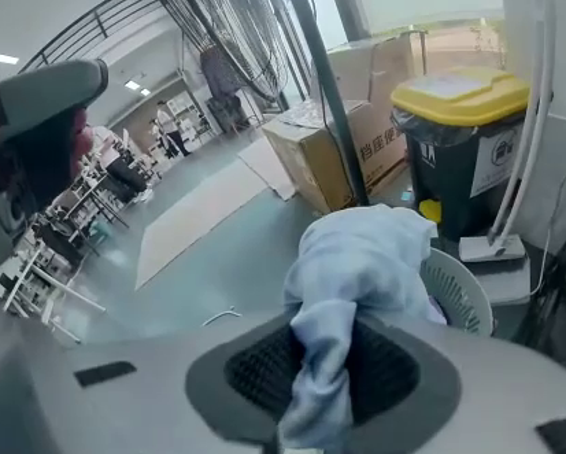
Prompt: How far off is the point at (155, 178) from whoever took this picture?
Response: Estimated at 11.9 ft.

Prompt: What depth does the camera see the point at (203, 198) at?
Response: Somewhere near 6.4 ft.

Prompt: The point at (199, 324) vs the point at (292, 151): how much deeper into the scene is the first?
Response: By about 0.5 ft.

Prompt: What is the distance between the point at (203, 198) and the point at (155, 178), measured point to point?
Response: About 7.9 ft apart.

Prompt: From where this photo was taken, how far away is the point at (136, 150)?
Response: The camera is 14.8 ft from the point at (136, 150).

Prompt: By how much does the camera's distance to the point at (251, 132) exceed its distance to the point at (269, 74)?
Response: Looks like 2.4 ft.

